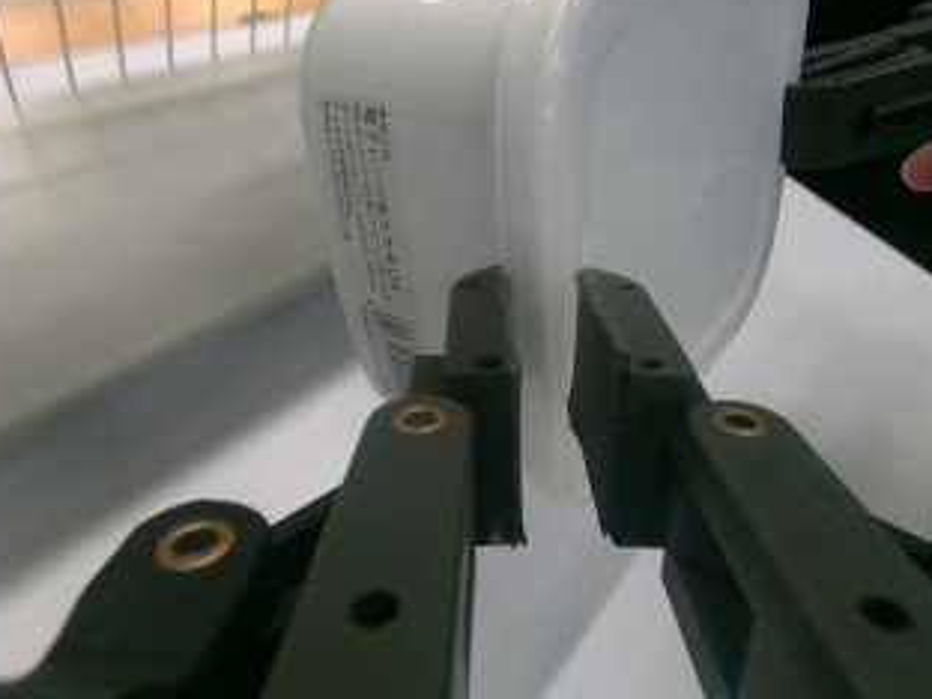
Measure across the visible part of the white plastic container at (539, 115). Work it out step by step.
True span ≈ 13.0 cm
Opposite edges: (330, 240), (769, 240)
Span in the image = 769 − 330 = 439 px
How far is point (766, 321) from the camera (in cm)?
40.0
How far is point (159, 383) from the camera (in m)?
0.249
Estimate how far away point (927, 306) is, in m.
0.467
